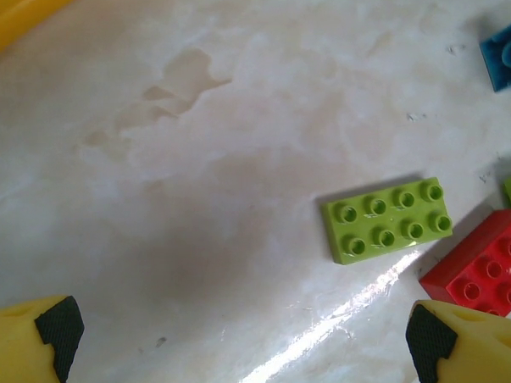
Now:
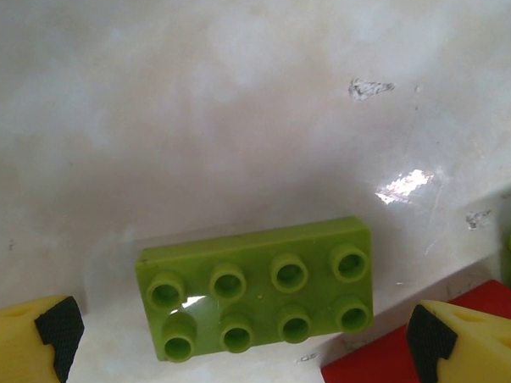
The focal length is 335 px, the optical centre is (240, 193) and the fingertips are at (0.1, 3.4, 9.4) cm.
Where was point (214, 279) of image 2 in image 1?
[372, 203]
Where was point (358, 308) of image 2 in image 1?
[444, 216]
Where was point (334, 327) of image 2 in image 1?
[435, 229]
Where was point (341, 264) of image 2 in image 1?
[430, 192]
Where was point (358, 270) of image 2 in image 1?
[439, 195]
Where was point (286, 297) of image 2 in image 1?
[407, 212]
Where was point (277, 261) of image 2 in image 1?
[400, 191]
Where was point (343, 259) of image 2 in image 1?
[431, 190]
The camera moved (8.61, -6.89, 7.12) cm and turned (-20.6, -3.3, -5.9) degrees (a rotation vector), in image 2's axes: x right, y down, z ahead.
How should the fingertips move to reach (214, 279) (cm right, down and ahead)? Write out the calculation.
Same point in image 1: (372, 203)
Lens distortion: small
Corrected for the turn = (372, 203) rotated by (20.6, 3.3, 5.9) degrees = (407, 93)
Parallax in x = 407 - 214 = 193 px
Pixels from centre = 407 - 240 = 167 px
Depth = (focal length * move right - pixels from centre * move ahead) / parallax = (335 * 8.61 - 167 * 7.12) / 193 = (2884.35 - 1189.04) / 193 = 1695.31 / 193 = 8.8 cm
Right of the camera = (x - centre x) * depth / focal length = (214 - 240) * 8.8 / 335 = -0.7 cm
Down from the camera = (y - centre y) * depth / focal length = (279 - 193) * 8.8 / 335 = 2.3 cm
From the fingertips = (right, down, depth) - fingertips = (-0.7, 2.3, 8.8) - (0.1, 3.4, 9.4) = (-0.8, -1.1, -0.6) cm
Would closing now pinch that exact spot? maybe
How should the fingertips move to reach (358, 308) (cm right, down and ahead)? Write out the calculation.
Same point in image 1: (444, 216)
Lens distortion: small
Corrected for the turn = (444, 216) rotated by (20.6, 3.3, 5.9) degrees = (481, 115)
Parallax in y = 115 - 308 = -193 px
Pixels from centre = 115 - 193 = -78 px
Depth = (focal length * move down - pixels from centre * move ahead) / parallax = (335 * (-6.89) - (-78) * 7.12) / (-193) = (-2308.15 - (-555.36)) / (-193) = -1752.79 / (-193) = 9.1 cm
Right of the camera = (x - centre x) * depth / focal length = (358 - 240) * 9.1 / 335 = 3.2 cm
Down from the camera = (y - centre y) * depth / focal length = (308 - 193) * 9.1 / 335 = 3.1 cm
From the fingertips = (right, down, depth) - fingertips = (3.2, 3.1, 9.1) - (0.1, 3.4, 9.4) = (3.1, -0.3, -0.3) cm
Would closing now pinch that exact spot? maybe
